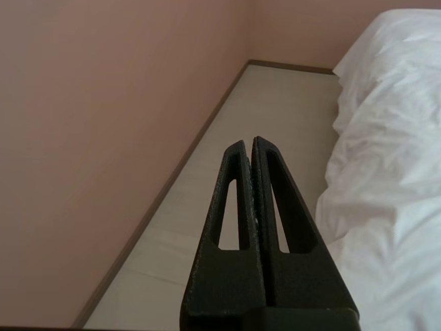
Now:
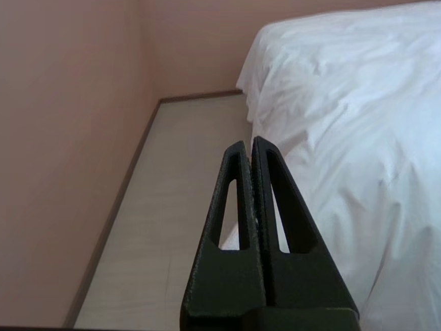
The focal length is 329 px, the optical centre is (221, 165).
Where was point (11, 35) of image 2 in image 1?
[110, 1]
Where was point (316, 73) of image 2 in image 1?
[434, 119]
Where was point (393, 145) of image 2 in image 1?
out of view
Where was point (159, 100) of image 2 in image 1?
[248, 61]
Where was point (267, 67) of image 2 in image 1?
[375, 81]
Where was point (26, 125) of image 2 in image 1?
[106, 96]
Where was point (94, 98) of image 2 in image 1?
[181, 63]
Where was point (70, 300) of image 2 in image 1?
[114, 261]
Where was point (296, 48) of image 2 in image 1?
[419, 66]
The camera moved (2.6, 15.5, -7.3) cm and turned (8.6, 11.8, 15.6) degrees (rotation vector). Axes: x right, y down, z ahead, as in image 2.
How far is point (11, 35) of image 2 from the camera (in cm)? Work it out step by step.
Match in image 1: (110, 1)
Lens distortion: small
Corrected for the turn = (110, 1) rotated by (-8.6, -11.8, -15.6) degrees = (0, 90)
Disparity in y = 90 − 35 = 55 px
Pixels from centre = 90 − 165 = -75 px
Depth = (focal length × move down − pixels from centre × move ahead) / disparity = (329 × 15.5 − (-75) × (-7.3)) / 55 = (5099.5 − 547.5) / 55 = 4552 / 55 = 82.8 cm
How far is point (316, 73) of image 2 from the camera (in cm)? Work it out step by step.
Match in image 1: (434, 119)
Lens distortion: small
Corrected for the turn = (434, 119) rotated by (-8.6, -11.8, -15.6) degrees = (335, 130)
Disparity in y = 130 − 73 = 57 px
Pixels from centre = 130 − 165 = -35 px
Depth = (focal length × move down − pixels from centre × move ahead) / disparity = (329 × 15.5 − (-35) × (-7.3)) / 57 = (5099.5 − 255.5) / 57 = 4844 / 57 = 85.0 cm
